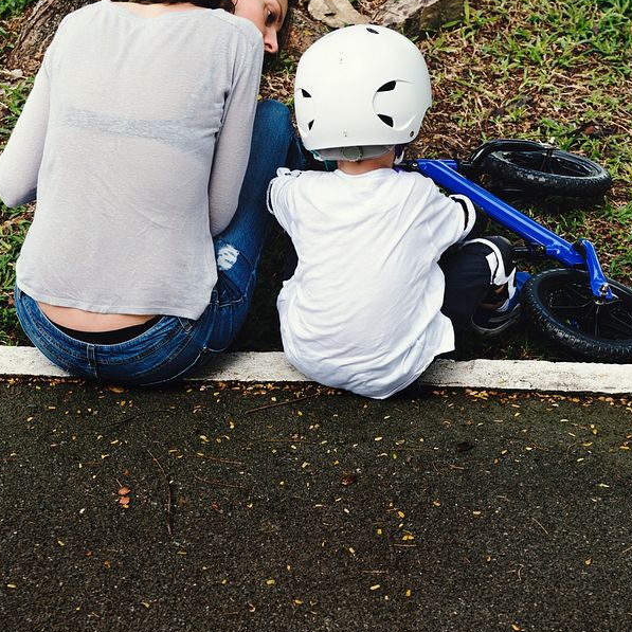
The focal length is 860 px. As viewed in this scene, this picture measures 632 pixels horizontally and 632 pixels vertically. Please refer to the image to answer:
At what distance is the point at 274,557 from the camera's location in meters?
2.62

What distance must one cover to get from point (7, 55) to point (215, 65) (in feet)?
7.46

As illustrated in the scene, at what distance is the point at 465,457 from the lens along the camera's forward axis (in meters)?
2.98

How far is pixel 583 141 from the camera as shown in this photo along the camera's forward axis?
4.30 m

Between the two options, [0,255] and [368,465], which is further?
[0,255]

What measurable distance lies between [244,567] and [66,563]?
530mm

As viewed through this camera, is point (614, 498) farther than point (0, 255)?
No

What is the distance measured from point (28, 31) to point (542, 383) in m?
3.24

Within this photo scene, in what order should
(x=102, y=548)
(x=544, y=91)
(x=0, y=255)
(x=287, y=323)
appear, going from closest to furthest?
1. (x=102, y=548)
2. (x=287, y=323)
3. (x=0, y=255)
4. (x=544, y=91)

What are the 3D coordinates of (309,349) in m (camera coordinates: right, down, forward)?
(-0.02, 0.12, 3.07)

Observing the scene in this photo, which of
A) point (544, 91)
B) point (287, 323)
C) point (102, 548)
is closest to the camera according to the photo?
point (102, 548)

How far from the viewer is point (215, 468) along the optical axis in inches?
115

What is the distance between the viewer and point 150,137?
2.74 m

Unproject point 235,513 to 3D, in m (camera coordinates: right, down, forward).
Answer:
(-0.26, 0.63, 2.76)

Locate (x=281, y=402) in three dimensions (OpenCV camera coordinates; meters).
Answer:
(-0.13, 0.32, 3.21)

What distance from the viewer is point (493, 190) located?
13.3 feet

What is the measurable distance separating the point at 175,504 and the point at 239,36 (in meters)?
1.56

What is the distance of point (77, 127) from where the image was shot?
2725 millimetres

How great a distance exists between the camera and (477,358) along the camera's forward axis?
136 inches

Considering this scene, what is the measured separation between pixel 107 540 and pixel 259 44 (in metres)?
1.70

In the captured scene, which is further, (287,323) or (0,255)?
(0,255)

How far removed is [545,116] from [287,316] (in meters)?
2.05

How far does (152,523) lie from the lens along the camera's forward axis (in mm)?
2718
